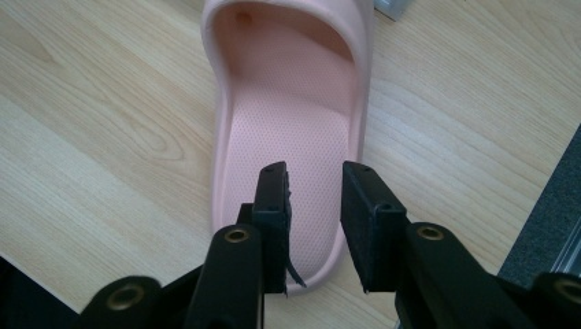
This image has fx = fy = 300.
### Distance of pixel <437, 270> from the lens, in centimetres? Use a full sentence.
The camera is separated from pixel <437, 270> by 5.7 centimetres.

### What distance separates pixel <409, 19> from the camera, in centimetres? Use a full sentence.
Pixel <409, 19> has a depth from the camera of 22.0 centimetres.

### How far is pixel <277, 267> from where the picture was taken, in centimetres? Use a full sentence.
Pixel <277, 267> sits 7.9 centimetres from the camera.

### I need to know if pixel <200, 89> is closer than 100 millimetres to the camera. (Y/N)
N

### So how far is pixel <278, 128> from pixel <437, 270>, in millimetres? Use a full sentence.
distance from pixel <278, 128> to pixel <437, 270> is roughly 130 millimetres

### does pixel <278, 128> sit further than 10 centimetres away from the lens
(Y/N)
Y

